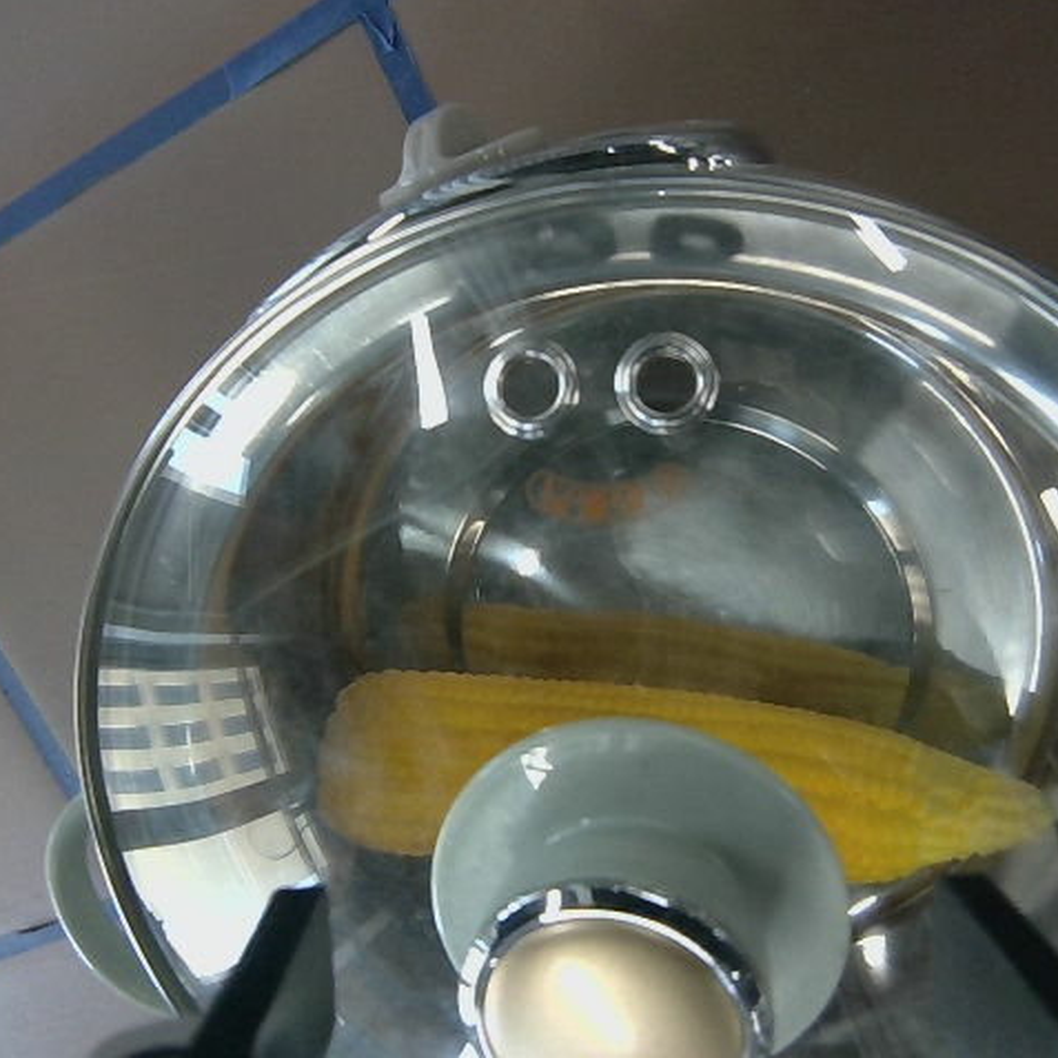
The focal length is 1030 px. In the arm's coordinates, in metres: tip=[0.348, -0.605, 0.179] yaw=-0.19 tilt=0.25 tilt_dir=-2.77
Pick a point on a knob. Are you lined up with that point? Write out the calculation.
Knob: pixel (613, 979)
Where the gripper would land: (626, 904)
Error right in the image ≈ 0.002 m
Error up in the image ≈ 0.009 m (measured in the arm's xy plane; from this camera angle, the point appears below the landing spot)
Image right, in the arm's axes = (cos(yaw), sin(yaw)) = (cos(-0.19), sin(-0.19)) = (0.982, -0.189)
Image up, in the arm's axes = (-sin(yaw), cos(yaw)) = (0.189, 0.982)
Move = error right · image right + error up · image up = 0.002 · (0.982, -0.189) + 0.009 · (0.189, 0.982) = (0.004, 0.008) m
New position = tip + move = (0.348, -0.605) + (0.004, 0.008) = (0.352, -0.597) m
Length of the move = √(0.004² + 0.008²) = 0.009 m
Lined up (within 0.02 m)? 0.009 < 0.02, so yes
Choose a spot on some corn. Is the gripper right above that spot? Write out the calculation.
Corn: pixel (837, 777)
Where the gripper would land: (626, 904)
Error right in the image ≈ 0.037 m
Error up in the image ≈ -0.018 m (measured in the arm's xy plane; from this camera angle, the point appears above the landing spot)
Image right, in the arm's axes = (cos(yaw), sin(yaw)) = (cos(-0.19), sin(-0.19)) = (0.982, -0.189)
Image up, in the arm's axes = (-sin(yaw), cos(yaw)) = (0.189, 0.982)
Move = error right · image right + error up · image up = 0.037 · (0.982, -0.189) + (-0.018) · (0.189, 0.982) = (0.033, -0.025) m
New position = tip + move = (0.348, -0.605) + (0.033, -0.025) = (0.381, -0.630) m
Length of the move = √(0.033² + (-0.025)²) = 0.041 m
Lined up (within 0.02 m)? 0.041 ≥ 0.02, so no
